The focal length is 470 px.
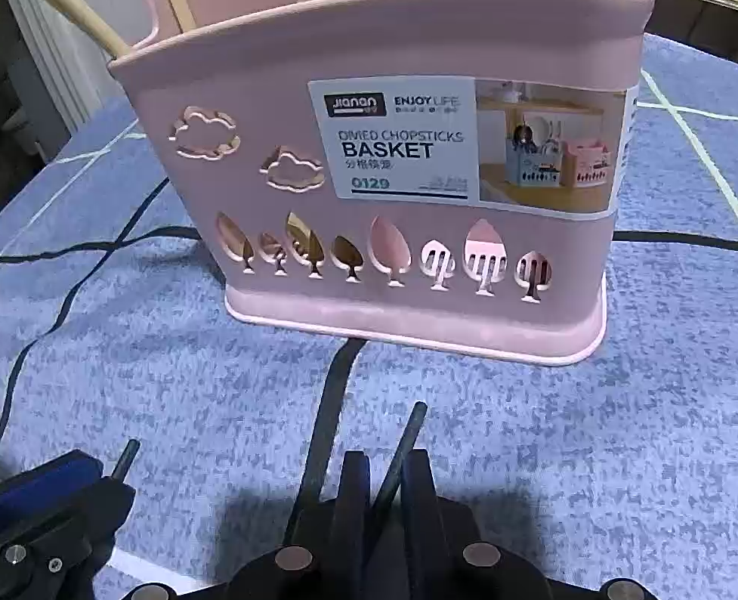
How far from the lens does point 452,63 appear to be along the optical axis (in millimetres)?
85

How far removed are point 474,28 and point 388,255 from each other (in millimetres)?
72

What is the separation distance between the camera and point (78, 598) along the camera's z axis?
4.17 inches

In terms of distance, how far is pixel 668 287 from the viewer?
5.71 inches

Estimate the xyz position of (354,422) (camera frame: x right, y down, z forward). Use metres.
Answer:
(-0.004, 0.036, 0.135)

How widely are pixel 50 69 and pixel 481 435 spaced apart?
129.4cm

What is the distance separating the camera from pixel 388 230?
0.128 m

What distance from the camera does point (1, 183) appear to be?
8.231 feet

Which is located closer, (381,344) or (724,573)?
(724,573)

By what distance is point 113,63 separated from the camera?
0.108 metres

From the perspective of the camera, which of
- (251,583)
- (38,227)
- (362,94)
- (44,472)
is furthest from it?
(38,227)

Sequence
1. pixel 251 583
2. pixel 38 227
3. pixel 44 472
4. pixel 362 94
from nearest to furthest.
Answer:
pixel 251 583
pixel 362 94
pixel 44 472
pixel 38 227

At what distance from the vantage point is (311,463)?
0.421 ft

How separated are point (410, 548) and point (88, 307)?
0.200 metres

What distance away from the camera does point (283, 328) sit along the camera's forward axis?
0.166 m

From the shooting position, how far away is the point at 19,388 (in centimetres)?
17.6

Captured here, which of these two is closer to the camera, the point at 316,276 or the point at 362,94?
the point at 362,94

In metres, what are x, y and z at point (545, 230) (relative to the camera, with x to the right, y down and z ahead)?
(0.044, -0.018, 0.110)

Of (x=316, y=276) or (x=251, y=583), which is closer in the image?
(x=251, y=583)

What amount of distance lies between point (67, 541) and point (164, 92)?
0.429 feet

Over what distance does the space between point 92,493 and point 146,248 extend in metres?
0.143

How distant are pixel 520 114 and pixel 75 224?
304 mm

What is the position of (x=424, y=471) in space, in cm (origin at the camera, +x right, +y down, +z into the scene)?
(1.3, 4.1, 10.4)
